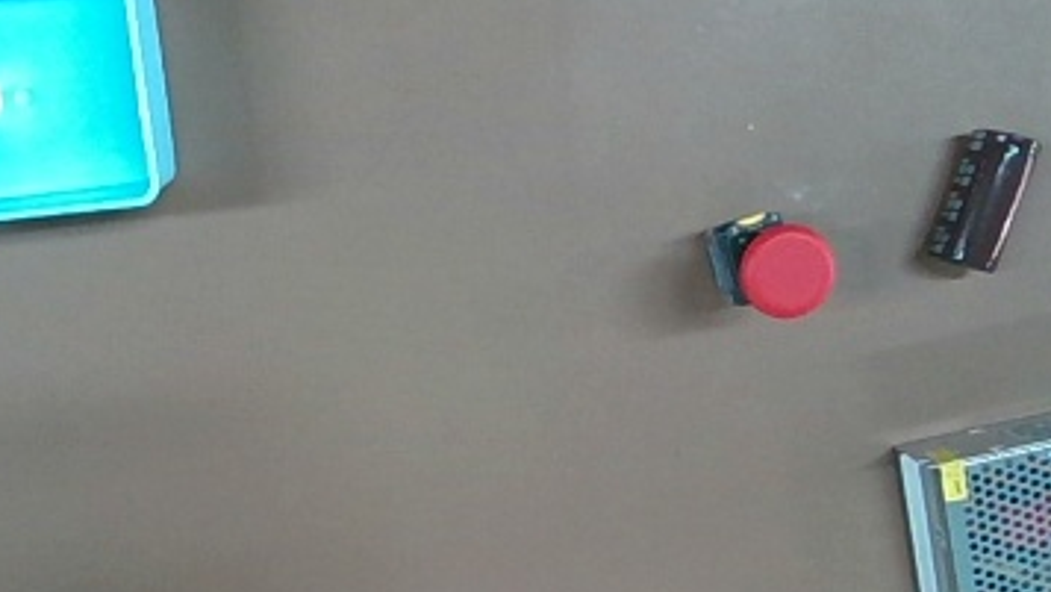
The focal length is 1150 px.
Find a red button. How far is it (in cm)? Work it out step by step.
Pixel: (787, 269)
Edges: (740, 270), (834, 270)
Span in pixels = 834 - 740 = 94 px
Actual span ≈ 3.8 cm
Distance from the camera = focal length * actual span / span in pixels = 1150 * 3.8 / 94 = 46.5 cm
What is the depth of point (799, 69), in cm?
52.3
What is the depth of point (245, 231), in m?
0.54
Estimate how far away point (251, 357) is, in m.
0.55
